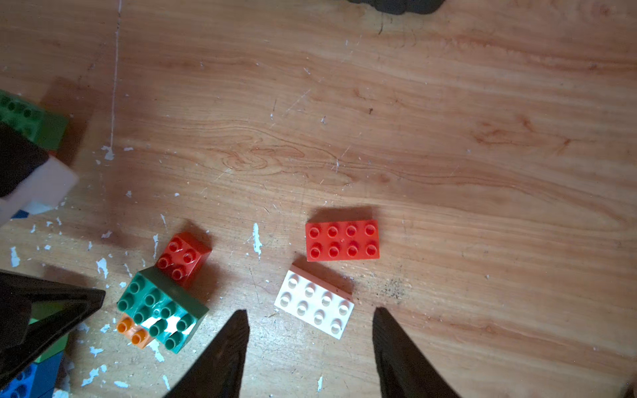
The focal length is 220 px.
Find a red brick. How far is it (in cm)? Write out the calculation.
Pixel: (342, 240)
Endpoints: (305, 242), (379, 239)
Size in pixels = √((379 - 305)² + (242 - 239)²) = 74 px
True size ≈ 6.5 cm
Distance from the camera = focal length · true size / size in pixels = 220 · 6.5 / 74 = 19.3 cm
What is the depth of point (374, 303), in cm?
21.1
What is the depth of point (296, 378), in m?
0.212
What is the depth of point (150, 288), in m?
0.190
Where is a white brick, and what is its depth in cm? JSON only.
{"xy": [324, 304], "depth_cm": 19.3}
